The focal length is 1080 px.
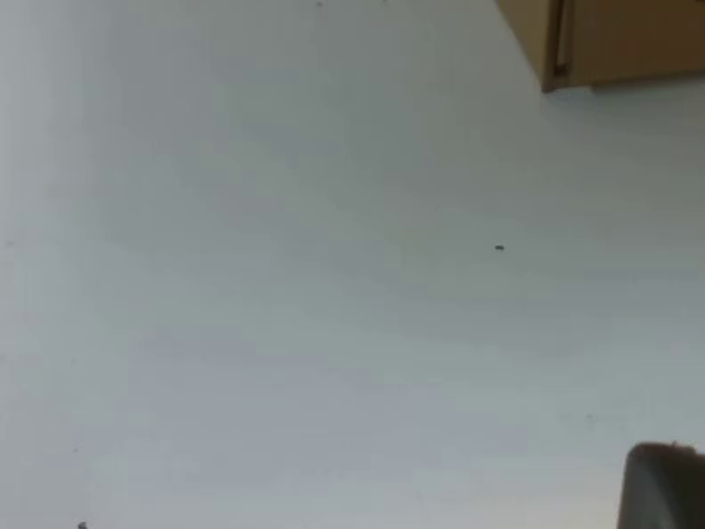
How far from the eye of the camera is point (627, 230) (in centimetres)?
35.4

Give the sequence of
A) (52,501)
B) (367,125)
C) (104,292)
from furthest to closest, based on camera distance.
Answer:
(367,125) > (104,292) > (52,501)

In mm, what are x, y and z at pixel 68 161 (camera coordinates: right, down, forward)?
(-106, -39, 401)

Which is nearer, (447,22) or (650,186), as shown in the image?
(650,186)

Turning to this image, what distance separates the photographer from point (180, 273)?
34.7 cm

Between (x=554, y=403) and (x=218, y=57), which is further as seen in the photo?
(x=218, y=57)

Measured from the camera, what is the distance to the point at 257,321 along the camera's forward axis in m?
0.33

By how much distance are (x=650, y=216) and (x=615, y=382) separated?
0.258ft

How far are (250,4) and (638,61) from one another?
0.591 ft

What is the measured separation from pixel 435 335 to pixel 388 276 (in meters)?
0.03

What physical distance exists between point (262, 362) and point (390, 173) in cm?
10.2

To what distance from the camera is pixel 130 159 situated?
400 millimetres

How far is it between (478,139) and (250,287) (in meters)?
0.11

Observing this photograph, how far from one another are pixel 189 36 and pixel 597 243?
0.22 metres

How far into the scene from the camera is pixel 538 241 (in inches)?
13.87

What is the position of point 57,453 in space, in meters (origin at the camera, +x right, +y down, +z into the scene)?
(-0.081, 0.052, 0.292)

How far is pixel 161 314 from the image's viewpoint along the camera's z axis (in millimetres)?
332

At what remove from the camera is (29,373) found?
1.031 ft

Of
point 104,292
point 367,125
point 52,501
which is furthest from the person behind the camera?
point 367,125

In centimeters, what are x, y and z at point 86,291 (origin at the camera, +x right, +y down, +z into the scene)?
(-8.6, 0.9, 34.2)

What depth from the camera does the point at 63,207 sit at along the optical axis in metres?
0.38

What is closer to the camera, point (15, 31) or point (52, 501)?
point (52, 501)

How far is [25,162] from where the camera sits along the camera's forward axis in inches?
15.80
